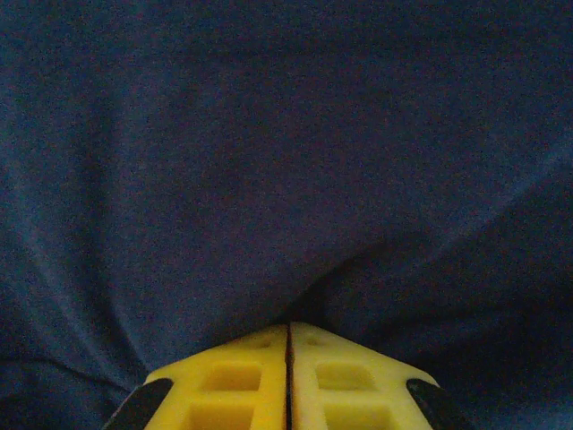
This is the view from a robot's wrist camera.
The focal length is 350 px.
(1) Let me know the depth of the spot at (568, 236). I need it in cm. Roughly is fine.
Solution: Looks like 8 centimetres.
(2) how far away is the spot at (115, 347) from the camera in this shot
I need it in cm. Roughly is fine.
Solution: Around 10 centimetres.
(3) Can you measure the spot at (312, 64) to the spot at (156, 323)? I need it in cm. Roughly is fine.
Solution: About 7 centimetres.
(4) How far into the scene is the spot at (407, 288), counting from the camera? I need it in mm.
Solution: The camera is 83 millimetres from the spot at (407, 288).
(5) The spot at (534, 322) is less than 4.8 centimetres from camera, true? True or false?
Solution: false
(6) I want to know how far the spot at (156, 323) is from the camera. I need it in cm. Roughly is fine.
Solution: Estimated at 9 centimetres.
